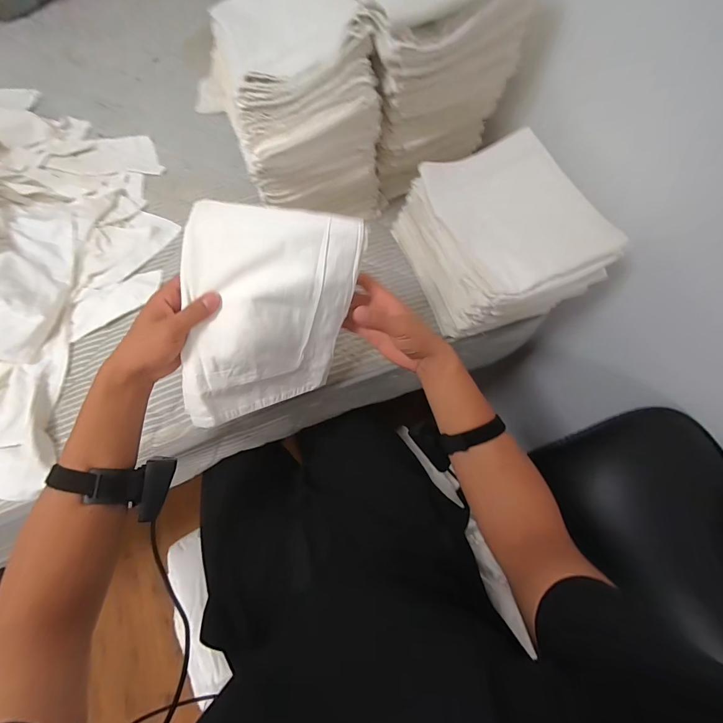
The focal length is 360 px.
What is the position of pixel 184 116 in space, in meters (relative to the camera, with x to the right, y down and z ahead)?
(-0.420, -0.582, 0.847)

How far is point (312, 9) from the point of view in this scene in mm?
525

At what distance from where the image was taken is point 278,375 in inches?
19.35

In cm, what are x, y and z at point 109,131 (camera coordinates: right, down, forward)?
(-60.9, -55.5, 85.9)

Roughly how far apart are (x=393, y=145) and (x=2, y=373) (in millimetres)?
764

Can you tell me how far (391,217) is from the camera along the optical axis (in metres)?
0.736

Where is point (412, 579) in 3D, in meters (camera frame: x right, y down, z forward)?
(0.066, 0.281, 0.459)

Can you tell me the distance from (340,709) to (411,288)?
60.9cm

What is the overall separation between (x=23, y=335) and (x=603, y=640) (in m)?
1.060

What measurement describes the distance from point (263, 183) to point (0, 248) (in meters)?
0.469

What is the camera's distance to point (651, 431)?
1.805 ft

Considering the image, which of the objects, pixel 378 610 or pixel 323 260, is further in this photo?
pixel 378 610

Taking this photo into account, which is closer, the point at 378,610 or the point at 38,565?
the point at 38,565

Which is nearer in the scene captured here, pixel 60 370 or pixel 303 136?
pixel 303 136

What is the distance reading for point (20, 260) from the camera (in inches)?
24.50

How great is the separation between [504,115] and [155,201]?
72.7 cm

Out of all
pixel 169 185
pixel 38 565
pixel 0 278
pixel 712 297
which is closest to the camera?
pixel 38 565

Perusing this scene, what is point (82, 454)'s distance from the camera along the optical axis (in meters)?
0.367

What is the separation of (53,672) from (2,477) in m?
0.381

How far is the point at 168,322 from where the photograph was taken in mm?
383

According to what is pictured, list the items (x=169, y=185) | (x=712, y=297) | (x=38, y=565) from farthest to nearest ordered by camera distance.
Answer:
(x=169, y=185), (x=712, y=297), (x=38, y=565)

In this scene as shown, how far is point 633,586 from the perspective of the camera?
0.554m

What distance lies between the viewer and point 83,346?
64.1 centimetres
